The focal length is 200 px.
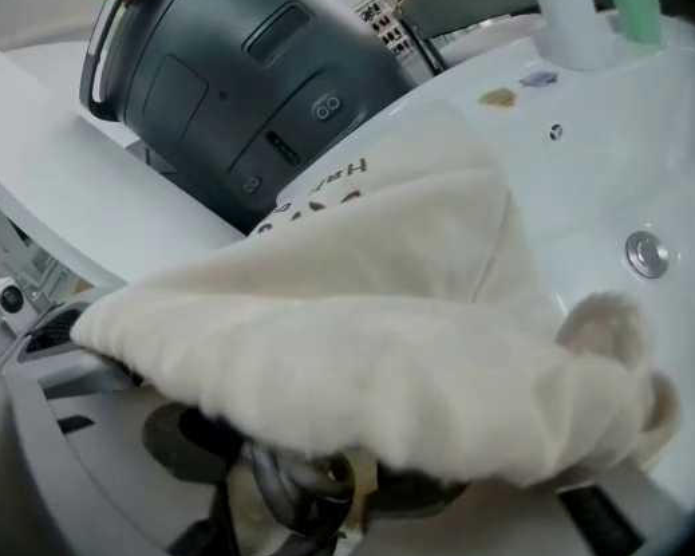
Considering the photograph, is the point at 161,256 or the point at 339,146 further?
the point at 161,256

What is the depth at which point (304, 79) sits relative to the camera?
0.842ft

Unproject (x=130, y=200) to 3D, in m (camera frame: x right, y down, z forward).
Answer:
(-0.418, -0.151, 0.243)

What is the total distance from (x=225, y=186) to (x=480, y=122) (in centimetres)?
50.3

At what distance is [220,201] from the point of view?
442mm

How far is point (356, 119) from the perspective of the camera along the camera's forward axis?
1.059ft

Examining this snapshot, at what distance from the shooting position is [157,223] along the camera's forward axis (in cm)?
28.7

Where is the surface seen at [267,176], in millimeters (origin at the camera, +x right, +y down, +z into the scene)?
(-175, -229, 396)

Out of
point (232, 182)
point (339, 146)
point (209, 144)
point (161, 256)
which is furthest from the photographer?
point (232, 182)

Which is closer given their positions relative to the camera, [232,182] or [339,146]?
[339,146]

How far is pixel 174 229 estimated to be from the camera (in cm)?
31.7

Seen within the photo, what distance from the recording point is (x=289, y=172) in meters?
0.392

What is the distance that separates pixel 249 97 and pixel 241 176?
176 millimetres

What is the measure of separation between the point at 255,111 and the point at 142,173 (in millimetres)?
283

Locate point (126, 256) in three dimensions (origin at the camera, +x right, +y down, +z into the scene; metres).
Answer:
(-0.382, -0.033, 0.228)

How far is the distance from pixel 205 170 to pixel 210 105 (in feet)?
0.523

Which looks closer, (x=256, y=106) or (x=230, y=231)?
(x=256, y=106)

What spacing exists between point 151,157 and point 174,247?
0.290 metres

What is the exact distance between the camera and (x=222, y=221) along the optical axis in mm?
424

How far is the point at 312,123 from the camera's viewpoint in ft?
1.049

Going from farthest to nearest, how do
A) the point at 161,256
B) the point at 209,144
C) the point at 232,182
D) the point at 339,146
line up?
the point at 232,182 → the point at 209,144 → the point at 161,256 → the point at 339,146

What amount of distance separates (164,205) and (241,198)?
186 millimetres

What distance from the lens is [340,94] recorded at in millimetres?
285
